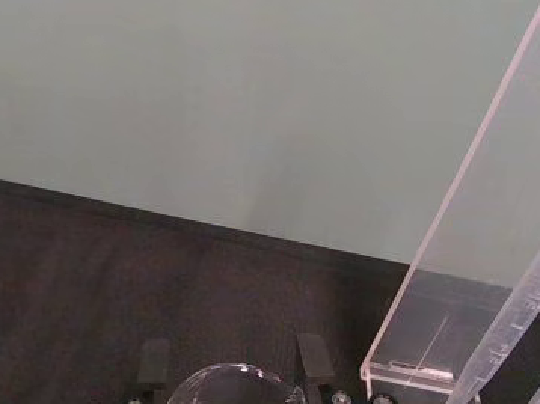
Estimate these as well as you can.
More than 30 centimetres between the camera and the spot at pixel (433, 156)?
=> yes
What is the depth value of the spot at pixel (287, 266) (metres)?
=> 0.300 metres
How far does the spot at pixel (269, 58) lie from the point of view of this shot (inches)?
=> 21.2 inches
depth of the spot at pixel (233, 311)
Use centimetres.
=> 27.3 centimetres
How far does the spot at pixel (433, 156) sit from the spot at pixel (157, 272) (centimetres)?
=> 39.1 centimetres
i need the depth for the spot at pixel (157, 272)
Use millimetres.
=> 280 millimetres
